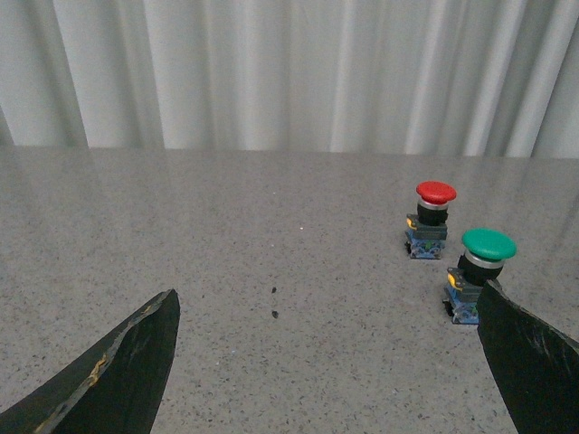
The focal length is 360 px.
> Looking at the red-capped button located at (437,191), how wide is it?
0.036 m
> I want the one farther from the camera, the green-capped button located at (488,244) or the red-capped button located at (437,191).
the red-capped button
